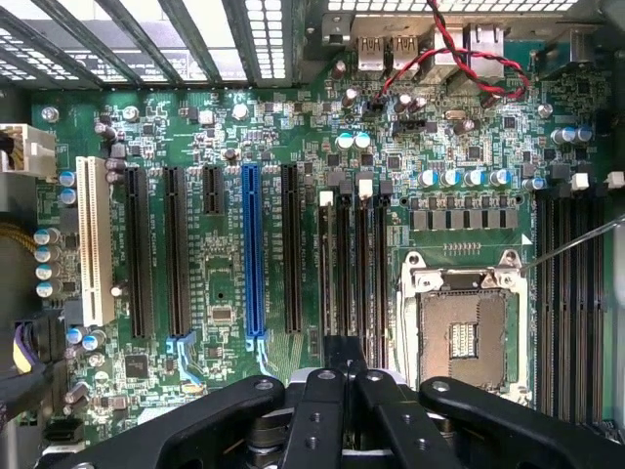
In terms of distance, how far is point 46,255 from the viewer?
0.645ft

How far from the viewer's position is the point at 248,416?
9.8 centimetres

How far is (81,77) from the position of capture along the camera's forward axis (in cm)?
18.9

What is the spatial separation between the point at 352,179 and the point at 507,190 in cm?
8.9

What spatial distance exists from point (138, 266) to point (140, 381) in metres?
0.065

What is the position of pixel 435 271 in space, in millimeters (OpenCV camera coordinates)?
(68, 18, 213)

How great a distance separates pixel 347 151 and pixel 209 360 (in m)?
0.138

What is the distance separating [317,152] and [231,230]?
6.3cm

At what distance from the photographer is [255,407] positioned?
0.099 m

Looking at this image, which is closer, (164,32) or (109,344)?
(164,32)

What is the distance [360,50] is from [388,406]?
0.557ft

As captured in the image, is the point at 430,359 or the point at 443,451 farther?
the point at 430,359

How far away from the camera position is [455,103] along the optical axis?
8.42 inches

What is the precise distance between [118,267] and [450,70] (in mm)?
202

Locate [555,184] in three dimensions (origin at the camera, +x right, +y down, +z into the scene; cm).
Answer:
(13.9, -3.1, 21.8)

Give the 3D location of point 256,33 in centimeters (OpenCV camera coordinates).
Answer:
(-2.2, -8.0, 14.8)

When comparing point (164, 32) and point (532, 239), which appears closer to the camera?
point (164, 32)

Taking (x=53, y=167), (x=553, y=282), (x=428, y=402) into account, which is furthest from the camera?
(x=553, y=282)

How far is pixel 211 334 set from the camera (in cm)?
21.2

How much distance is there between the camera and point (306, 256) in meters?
0.212

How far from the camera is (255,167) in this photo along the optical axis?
201 millimetres

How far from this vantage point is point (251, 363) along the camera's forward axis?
8.41 inches

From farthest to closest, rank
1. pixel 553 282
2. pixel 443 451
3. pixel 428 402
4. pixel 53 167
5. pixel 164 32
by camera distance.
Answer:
pixel 553 282
pixel 53 167
pixel 164 32
pixel 428 402
pixel 443 451
